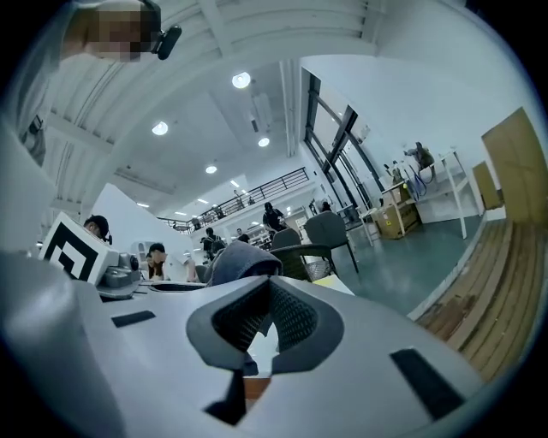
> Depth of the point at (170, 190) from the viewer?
5.20 metres
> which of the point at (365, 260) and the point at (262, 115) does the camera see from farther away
the point at (262, 115)
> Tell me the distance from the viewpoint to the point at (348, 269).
1.46 metres
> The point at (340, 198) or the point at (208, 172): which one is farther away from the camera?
the point at (208, 172)
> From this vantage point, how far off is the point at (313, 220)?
1.39 metres
